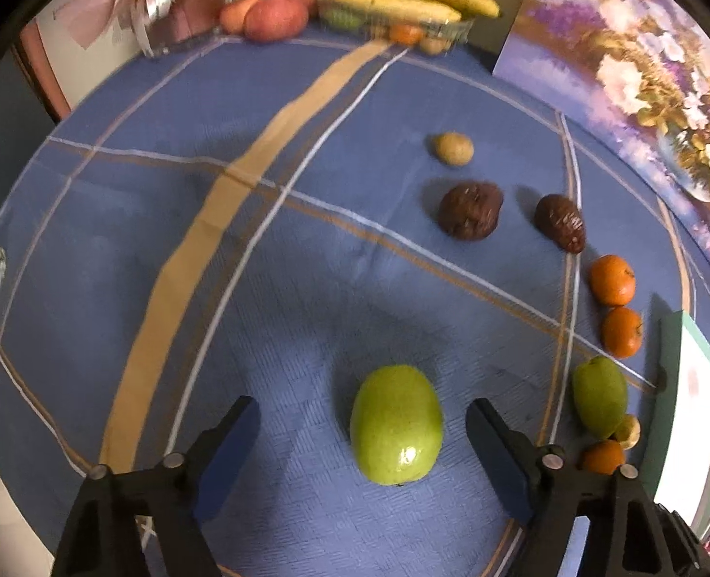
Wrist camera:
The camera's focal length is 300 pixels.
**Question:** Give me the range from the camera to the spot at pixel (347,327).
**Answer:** 141mm

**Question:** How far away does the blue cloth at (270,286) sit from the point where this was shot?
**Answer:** 144mm

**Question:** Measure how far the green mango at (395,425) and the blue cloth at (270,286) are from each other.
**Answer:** 89mm

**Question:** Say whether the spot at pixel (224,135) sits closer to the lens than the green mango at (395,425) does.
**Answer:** no

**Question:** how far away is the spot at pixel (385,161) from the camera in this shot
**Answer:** 179mm

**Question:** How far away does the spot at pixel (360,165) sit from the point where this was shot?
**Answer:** 176mm

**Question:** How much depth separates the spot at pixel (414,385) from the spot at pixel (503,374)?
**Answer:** 32mm

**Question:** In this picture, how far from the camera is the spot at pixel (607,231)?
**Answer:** 184mm

